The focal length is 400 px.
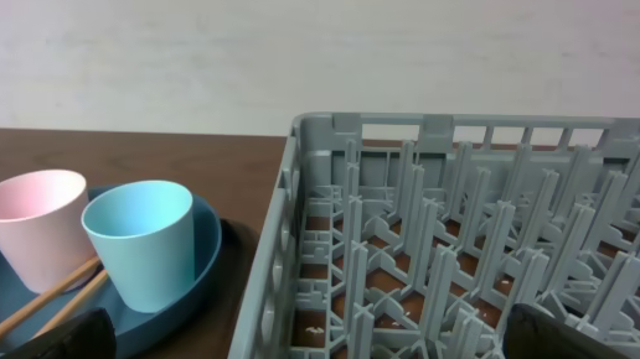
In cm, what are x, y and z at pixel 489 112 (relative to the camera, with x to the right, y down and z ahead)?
(24.0, -9.6, 58.8)

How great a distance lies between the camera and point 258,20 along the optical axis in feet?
1.78

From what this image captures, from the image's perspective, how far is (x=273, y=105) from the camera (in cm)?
60.0

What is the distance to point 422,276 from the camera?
0.32 m

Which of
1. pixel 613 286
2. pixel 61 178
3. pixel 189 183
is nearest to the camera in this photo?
pixel 613 286

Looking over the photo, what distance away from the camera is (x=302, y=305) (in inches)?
12.18

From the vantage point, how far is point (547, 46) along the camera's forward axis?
0.54m

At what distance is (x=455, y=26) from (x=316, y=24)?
180 mm

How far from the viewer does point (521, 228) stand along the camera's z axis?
347 millimetres

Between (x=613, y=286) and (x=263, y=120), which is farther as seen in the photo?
(x=263, y=120)

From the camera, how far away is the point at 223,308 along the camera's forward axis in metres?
0.31

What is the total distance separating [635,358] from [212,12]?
0.56 metres

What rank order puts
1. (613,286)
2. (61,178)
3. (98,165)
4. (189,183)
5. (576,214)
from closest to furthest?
1. (613,286)
2. (576,214)
3. (61,178)
4. (189,183)
5. (98,165)

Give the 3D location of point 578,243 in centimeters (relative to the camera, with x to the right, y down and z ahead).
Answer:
(18.3, 4.5, 29.0)

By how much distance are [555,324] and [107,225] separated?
29.2 centimetres

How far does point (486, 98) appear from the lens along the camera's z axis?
0.58m

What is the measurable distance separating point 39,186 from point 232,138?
317 mm

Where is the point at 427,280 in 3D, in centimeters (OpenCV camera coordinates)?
(8.7, 8.3, 33.1)

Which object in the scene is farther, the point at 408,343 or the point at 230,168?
the point at 230,168

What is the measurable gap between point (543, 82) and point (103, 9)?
61.3 cm

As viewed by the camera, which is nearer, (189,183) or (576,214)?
(576,214)

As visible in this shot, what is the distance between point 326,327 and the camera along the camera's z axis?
28.6cm

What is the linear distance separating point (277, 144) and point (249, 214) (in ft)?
0.61
